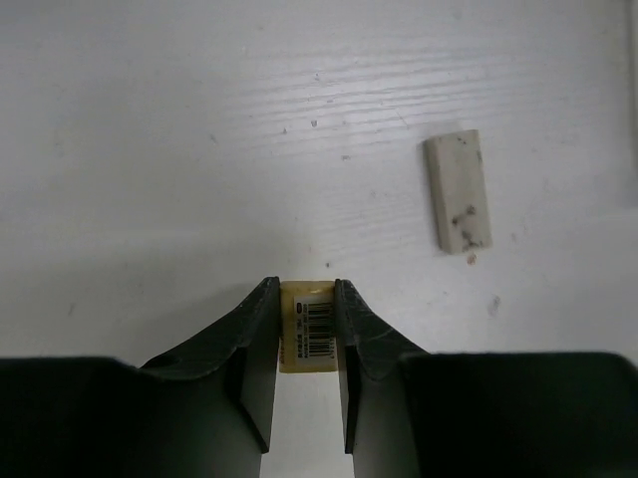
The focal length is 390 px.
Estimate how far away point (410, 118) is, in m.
0.18
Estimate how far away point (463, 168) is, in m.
0.17
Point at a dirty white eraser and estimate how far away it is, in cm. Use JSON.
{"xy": [455, 158], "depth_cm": 17.2}
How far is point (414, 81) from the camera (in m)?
0.18
